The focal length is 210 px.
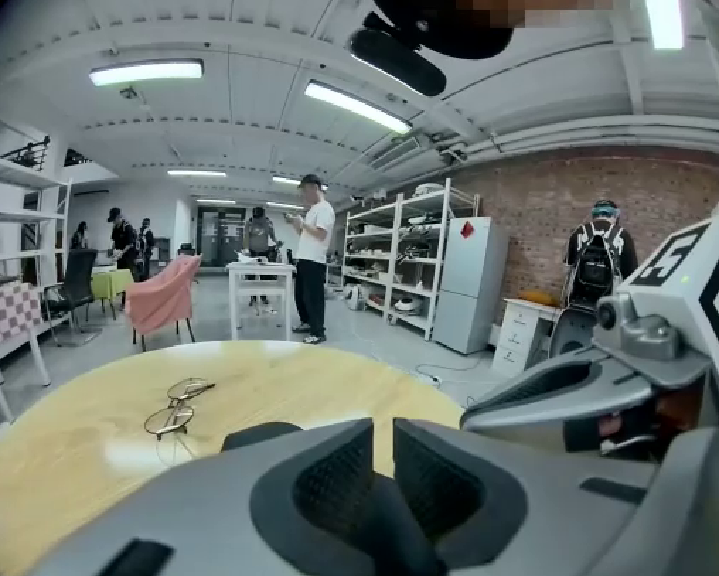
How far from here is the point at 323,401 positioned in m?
0.256

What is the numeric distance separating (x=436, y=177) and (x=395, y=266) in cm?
169.7

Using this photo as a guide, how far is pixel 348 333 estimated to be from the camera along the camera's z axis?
8.883 feet

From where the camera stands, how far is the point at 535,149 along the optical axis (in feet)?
5.968

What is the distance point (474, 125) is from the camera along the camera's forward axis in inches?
89.93

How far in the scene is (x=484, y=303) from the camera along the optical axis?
2161mm

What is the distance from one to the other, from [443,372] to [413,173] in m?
3.448

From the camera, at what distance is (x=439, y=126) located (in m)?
2.563

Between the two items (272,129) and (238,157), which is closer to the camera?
(272,129)

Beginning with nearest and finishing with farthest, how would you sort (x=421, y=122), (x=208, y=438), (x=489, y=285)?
(x=208, y=438)
(x=489, y=285)
(x=421, y=122)

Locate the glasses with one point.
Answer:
(174, 402)

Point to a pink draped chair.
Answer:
(163, 295)

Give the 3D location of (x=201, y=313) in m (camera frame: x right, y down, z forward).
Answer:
(-2.410, 0.324, 2.912)

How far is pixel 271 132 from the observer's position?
10.115 feet

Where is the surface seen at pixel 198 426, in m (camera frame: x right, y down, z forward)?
(-0.182, 0.144, 0.179)

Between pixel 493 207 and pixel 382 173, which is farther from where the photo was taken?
pixel 382 173

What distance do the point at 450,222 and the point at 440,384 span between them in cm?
180.0

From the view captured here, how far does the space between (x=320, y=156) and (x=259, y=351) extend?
4.663m

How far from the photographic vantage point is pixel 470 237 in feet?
7.010
